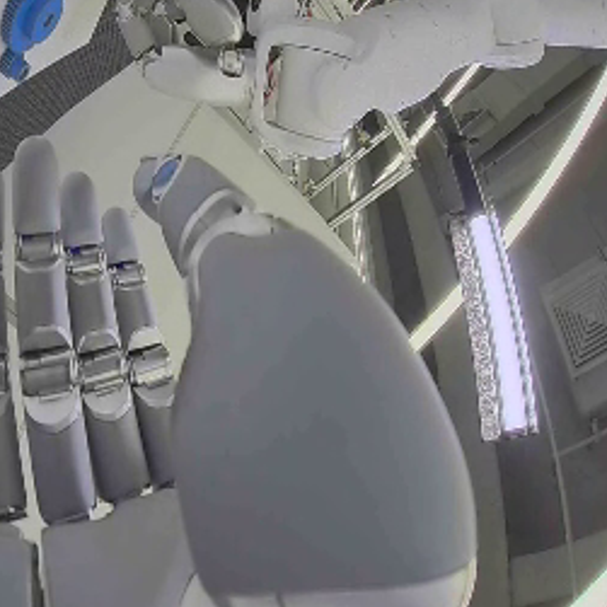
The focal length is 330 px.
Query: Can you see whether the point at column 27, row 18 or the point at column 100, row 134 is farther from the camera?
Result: The point at column 100, row 134
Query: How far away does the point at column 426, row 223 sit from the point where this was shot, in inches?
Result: 95.3 in
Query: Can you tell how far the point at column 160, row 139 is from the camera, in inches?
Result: 35.3 in
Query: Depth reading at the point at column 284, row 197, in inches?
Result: 46.5 in
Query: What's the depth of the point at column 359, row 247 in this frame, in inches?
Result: 93.5 in
